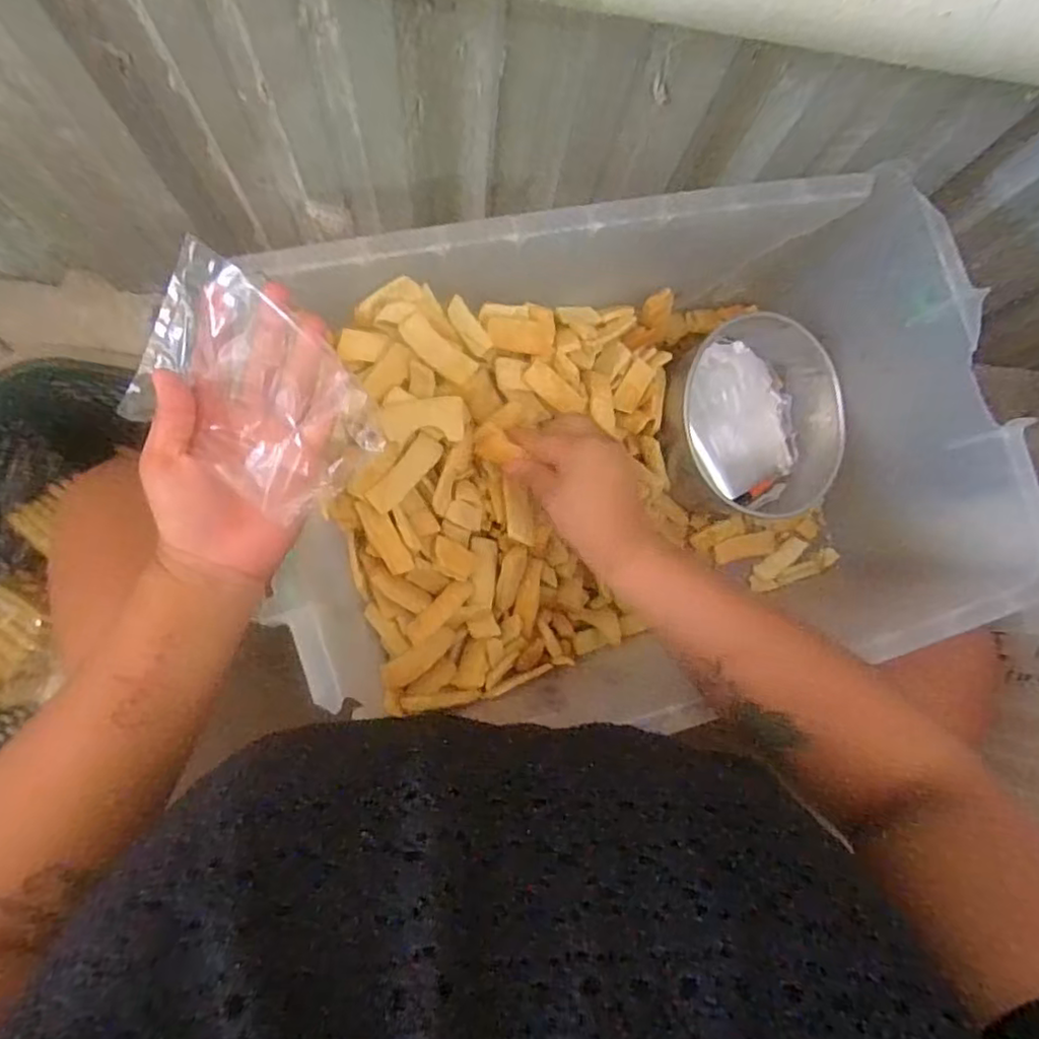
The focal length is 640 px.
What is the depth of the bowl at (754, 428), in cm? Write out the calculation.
Endpoints: (758, 312), (758, 519)
Physical span ≈ 18.3 cm
Span in pixels = 519 - 312 = 207 px
Distance from the camera = focal length · physical span / span in pixels = 640 · 18.3 / 207 = 56.6 cm
